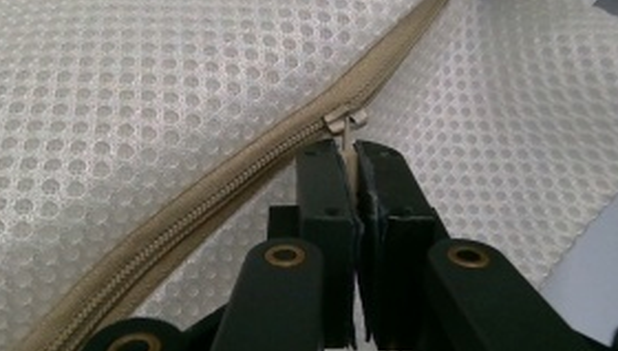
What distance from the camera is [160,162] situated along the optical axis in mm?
96

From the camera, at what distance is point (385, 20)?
4.45 inches

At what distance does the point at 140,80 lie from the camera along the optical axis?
10.3 cm

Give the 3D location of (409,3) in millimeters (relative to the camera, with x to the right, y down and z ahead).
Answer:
(24, -42, 117)

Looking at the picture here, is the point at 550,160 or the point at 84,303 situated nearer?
the point at 84,303

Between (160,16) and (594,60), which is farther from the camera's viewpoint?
(594,60)

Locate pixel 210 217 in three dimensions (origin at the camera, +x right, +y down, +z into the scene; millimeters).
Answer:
(-21, 9, 101)

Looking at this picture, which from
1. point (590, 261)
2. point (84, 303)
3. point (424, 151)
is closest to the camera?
point (84, 303)

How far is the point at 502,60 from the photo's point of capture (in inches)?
5.83

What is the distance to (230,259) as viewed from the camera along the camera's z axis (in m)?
0.104

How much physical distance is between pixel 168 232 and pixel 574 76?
0.400 feet

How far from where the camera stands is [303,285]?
0.208 ft

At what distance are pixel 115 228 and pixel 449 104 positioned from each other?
0.098 meters

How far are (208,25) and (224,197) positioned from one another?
41mm

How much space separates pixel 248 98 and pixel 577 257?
0.137 m

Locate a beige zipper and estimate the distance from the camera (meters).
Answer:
[160, 241], 0.094 meters

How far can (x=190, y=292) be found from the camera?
0.101 m

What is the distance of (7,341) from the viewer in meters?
0.088
